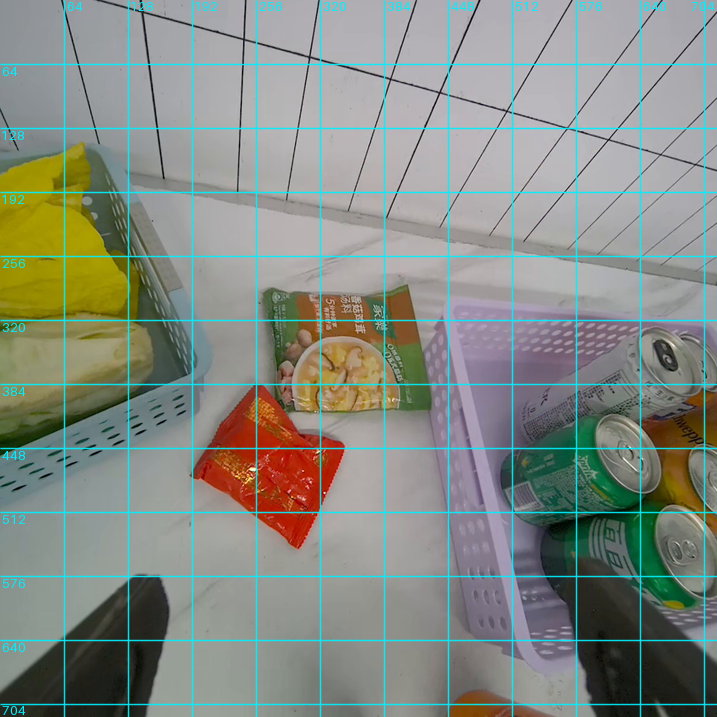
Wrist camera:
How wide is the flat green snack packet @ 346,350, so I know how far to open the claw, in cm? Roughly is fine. 14
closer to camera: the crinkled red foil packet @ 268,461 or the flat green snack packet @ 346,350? crinkled red foil packet
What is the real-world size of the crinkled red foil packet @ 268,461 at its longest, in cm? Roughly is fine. 10
